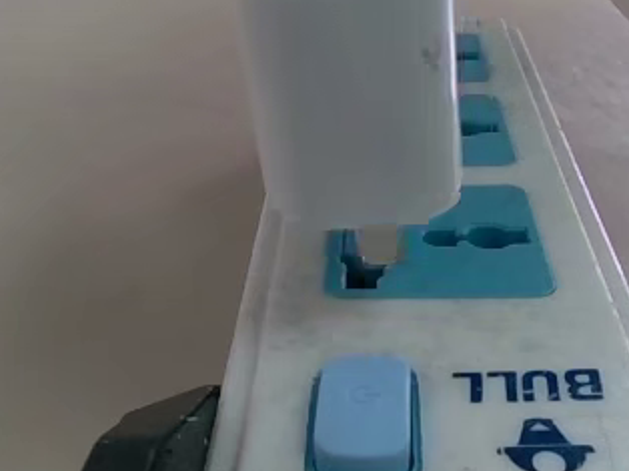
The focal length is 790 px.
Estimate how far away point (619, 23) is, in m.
0.331
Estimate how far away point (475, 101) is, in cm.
16.9
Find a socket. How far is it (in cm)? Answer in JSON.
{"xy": [441, 253], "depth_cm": 12.1}
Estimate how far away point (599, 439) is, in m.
0.089
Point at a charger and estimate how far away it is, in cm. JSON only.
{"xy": [337, 45], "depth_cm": 7.6}
